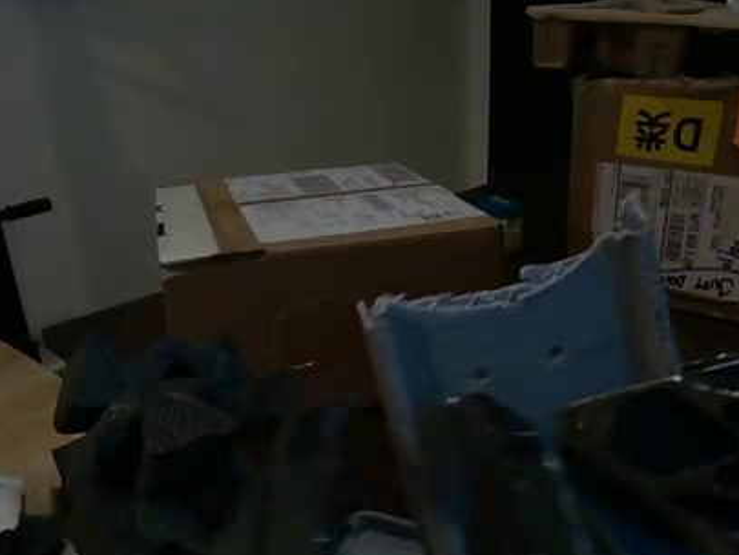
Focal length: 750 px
Taking depth into account, the spot at pixel (555, 371) and the spot at pixel (676, 369) are 2.0 cm apart.
The spot at pixel (608, 152) sits 60.3 cm from the camera.
The distance between the lens and the spot at pixel (665, 196) is 59.3 cm.
The spot at pixel (298, 324) lies at a distance from the spot at pixel (577, 431) of about 34.4 cm.
Taking depth into account, the spot at pixel (238, 230) and the spot at pixel (665, 196) are 34.2 cm apart.
The depth of the spot at pixel (676, 369) is 12.7 cm.
The scene depth at the spot at pixel (238, 230) is 45.9 cm.
